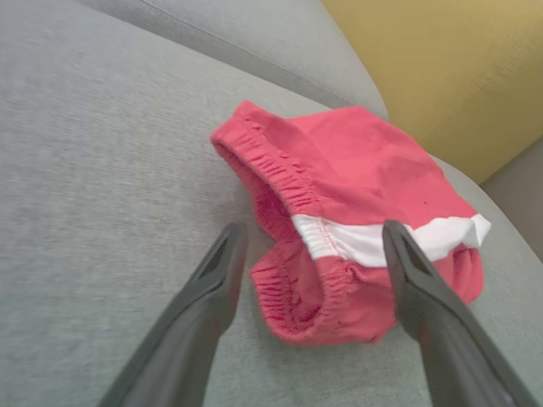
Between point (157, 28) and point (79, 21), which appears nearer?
point (79, 21)

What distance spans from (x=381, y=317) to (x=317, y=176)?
7.4 centimetres

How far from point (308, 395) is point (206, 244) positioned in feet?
0.279

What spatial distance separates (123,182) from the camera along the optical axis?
0.173 metres

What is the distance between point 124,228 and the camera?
15.7 centimetres

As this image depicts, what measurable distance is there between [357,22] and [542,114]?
0.552 metres

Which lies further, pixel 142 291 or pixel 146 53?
pixel 146 53

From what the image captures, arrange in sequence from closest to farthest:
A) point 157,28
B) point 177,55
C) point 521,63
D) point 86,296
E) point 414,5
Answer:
1. point 86,296
2. point 177,55
3. point 157,28
4. point 521,63
5. point 414,5

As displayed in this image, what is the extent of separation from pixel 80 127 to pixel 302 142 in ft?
0.375

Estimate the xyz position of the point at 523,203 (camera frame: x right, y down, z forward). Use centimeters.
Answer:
(61.4, 0.1, 75.9)

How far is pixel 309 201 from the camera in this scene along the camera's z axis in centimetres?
14.7

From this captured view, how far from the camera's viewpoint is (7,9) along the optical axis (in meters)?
0.224

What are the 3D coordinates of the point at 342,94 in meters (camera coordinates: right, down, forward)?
(0.125, -0.193, 0.591)

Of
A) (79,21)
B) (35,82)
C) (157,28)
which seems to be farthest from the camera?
(157,28)

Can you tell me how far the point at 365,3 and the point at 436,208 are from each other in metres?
0.869

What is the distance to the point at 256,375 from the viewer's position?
145 mm

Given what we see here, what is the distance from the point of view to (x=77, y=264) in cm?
13.9

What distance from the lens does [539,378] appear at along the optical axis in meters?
0.258

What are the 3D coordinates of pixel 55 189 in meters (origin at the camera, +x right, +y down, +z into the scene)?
(-0.091, -0.006, 0.154)

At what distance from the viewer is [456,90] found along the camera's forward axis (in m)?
0.641

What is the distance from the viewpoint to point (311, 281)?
0.144 m

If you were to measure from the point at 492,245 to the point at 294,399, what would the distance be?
1.149 ft

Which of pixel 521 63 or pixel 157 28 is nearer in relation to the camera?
pixel 157 28
